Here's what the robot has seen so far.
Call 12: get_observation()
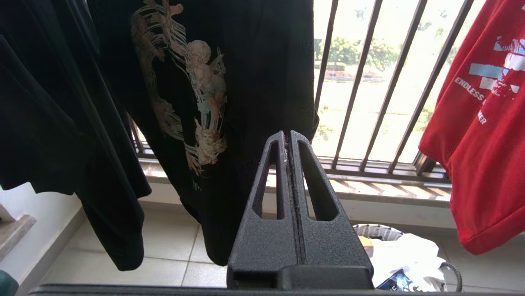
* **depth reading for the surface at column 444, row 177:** 1.20 m
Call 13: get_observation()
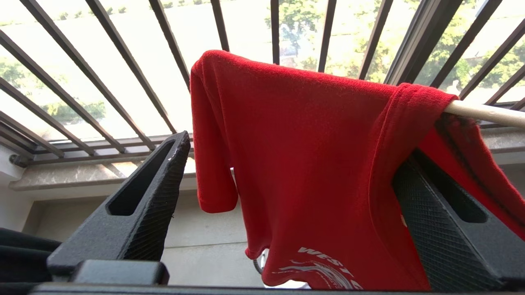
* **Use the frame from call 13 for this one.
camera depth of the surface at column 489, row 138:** 1.07 m
